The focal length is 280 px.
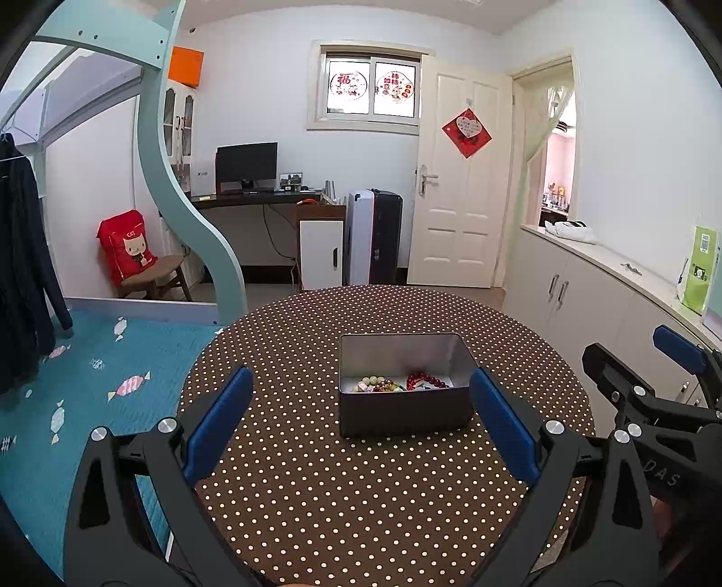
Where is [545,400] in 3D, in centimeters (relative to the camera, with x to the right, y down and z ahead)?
(24.6, 14.6, 29.0)

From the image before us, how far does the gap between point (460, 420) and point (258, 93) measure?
2.46 metres

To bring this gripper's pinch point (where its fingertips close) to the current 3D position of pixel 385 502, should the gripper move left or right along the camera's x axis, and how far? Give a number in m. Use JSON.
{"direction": "right", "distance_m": 0.021}

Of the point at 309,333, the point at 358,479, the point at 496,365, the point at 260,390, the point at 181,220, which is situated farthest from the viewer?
the point at 181,220

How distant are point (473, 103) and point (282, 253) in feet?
6.84

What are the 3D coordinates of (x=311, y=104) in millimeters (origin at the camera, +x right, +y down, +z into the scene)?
(-399, -1487, 1817)

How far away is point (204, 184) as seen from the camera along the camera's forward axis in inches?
76.14

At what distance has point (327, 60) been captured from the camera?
1.75m

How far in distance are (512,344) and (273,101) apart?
2315 millimetres

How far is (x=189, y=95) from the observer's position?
1514 mm

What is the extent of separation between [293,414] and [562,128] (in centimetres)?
523.1

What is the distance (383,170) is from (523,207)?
1.30 m

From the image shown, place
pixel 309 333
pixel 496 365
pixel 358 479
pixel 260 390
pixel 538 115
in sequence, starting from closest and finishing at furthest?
pixel 358 479 < pixel 260 390 < pixel 496 365 < pixel 309 333 < pixel 538 115

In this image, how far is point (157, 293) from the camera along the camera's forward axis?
4.428ft

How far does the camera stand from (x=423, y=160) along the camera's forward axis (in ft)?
6.46

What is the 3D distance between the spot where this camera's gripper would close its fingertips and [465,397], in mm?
165

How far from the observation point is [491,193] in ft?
6.81

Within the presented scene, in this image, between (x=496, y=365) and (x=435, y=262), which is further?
(x=435, y=262)

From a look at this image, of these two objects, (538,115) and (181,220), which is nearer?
(181,220)

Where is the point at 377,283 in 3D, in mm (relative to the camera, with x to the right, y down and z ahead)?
(112, -57, 1983)

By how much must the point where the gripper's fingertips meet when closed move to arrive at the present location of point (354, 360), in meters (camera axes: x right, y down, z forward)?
(-0.009, 0.048, 0.196)

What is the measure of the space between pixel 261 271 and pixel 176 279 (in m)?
0.87

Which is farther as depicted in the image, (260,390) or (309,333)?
(309,333)

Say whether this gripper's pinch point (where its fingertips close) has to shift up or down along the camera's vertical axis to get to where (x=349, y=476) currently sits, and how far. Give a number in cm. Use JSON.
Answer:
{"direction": "down", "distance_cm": 13.5}

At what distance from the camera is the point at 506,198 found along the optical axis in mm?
2094

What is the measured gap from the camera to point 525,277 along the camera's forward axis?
121.8 cm

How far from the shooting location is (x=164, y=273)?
1371mm
